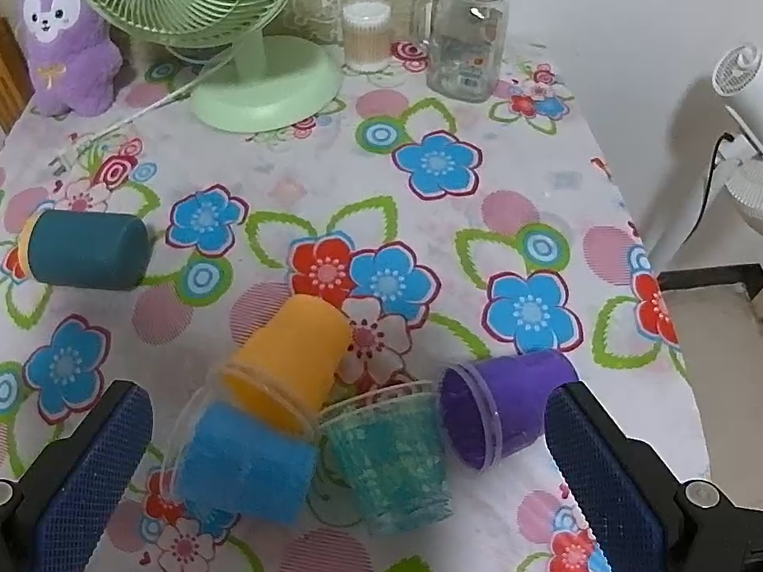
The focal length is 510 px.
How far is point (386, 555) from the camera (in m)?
0.271
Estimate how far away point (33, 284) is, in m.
0.410
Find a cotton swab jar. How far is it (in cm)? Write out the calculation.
Location: (365, 35)
Edge pixels: (342, 37), (392, 34)
Span in the image = √((392 − 342)² + (37 − 34)²) = 50 px
Actual span ≈ 5.5 cm
Depth = focal length × actual span ÷ span in the image = 510 × 5.5 ÷ 50 = 56.1 cm
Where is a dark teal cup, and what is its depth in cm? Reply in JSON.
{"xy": [88, 249], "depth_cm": 37.0}
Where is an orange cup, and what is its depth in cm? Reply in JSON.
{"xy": [290, 355], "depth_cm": 29.4}
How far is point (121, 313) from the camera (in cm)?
38.7
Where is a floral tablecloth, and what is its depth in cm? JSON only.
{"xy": [269, 178], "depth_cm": 46.8}
